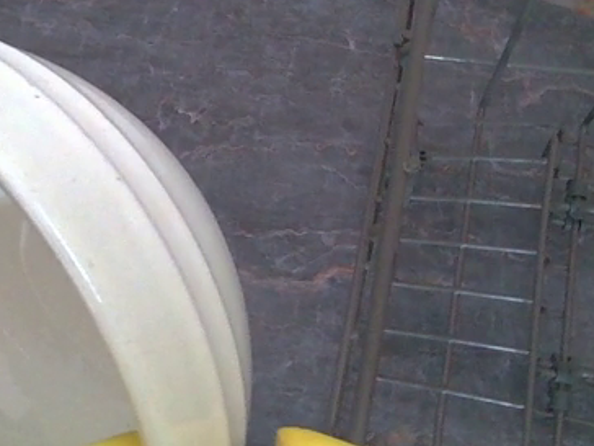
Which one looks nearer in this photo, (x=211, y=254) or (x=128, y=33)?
(x=211, y=254)

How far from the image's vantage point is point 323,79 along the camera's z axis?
19.74 inches

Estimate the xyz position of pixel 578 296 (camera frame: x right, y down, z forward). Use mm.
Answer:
(178, 47, 431)

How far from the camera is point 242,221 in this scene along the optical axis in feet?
1.520

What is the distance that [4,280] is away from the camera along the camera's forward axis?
14.0 centimetres

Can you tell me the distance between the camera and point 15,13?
0.549 m

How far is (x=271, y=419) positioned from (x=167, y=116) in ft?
0.799

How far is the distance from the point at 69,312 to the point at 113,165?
0.224 feet

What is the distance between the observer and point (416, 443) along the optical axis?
0.404 m

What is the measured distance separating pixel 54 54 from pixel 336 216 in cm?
28.4

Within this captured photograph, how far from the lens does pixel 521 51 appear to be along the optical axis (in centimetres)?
49.9

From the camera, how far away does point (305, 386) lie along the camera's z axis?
16.51 inches

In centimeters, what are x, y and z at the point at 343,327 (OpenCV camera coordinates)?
(3.0, 6.9, 42.7)

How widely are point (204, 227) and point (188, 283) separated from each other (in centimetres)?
1.4

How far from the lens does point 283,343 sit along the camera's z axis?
1.412ft

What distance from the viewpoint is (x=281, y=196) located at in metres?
0.468

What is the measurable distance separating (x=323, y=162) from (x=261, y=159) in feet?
0.151

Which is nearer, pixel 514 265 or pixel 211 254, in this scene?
pixel 211 254

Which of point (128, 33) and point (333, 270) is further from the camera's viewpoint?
point (128, 33)

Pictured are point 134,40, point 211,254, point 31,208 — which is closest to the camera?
point 31,208

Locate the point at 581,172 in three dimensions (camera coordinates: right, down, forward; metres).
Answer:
(0.190, -0.034, 0.454)

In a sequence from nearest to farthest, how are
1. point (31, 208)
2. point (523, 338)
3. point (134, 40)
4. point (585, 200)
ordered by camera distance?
1. point (31, 208)
2. point (523, 338)
3. point (585, 200)
4. point (134, 40)

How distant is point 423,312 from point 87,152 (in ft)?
1.233
